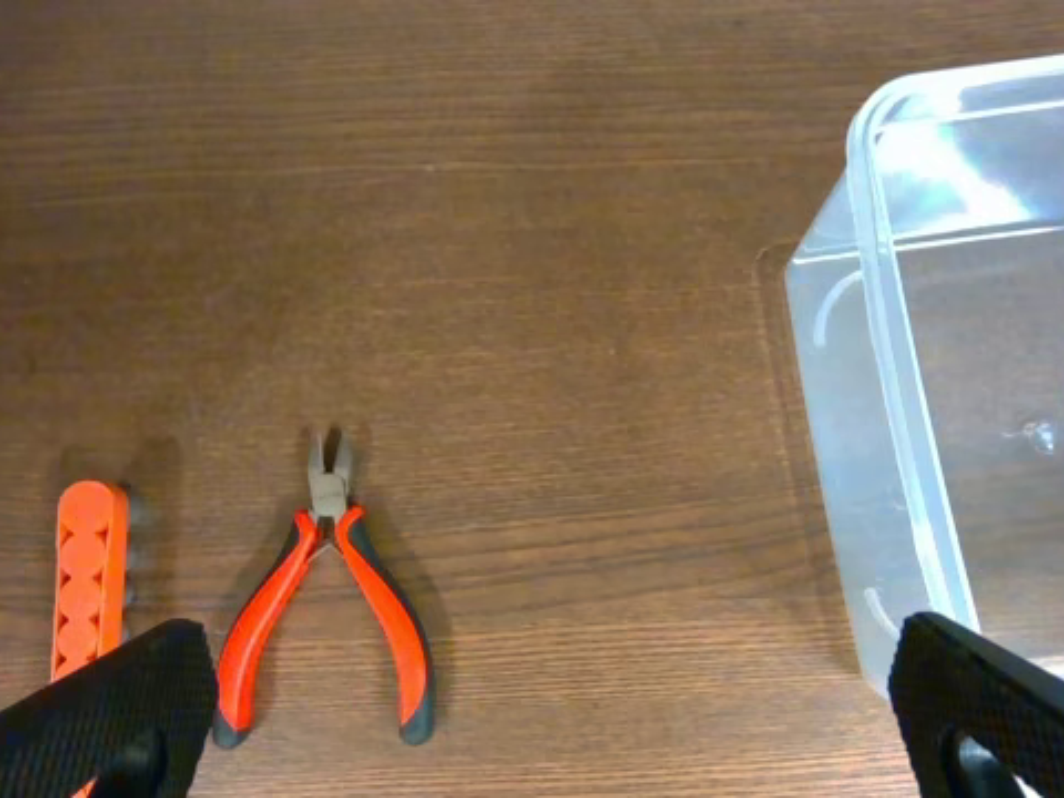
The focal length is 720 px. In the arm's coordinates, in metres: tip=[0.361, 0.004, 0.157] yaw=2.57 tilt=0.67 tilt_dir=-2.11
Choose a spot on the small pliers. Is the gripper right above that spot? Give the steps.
Small pliers: pixel (331, 517)
Where the gripper would land: (568, 594)
Gap right in the image ≈ -0.085 m
Gap up in the image ≈ 0.026 m
Image right, in the arm's axes = (cos(yaw), sin(yaw)) = (cos(2.57), sin(2.57)) = (-0.841, 0.541)
Image up, in the arm's axes = (-sin(yaw), cos(yaw)) = (-0.541, -0.841)
Move = gap right × image right + gap up × image up = -0.085 × (-0.841, 0.541) + 0.026 × (-0.541, -0.841) = (0.057, -0.068) m
New position = tip + move = (0.361, 0.004) + (0.057, -0.068) = (0.418, -0.064) m
Distance to move = √(0.057² + (-0.068)²) = 0.089 m
Lined up (within 0.02 m)? 0.089 ≥ 0.02, so no
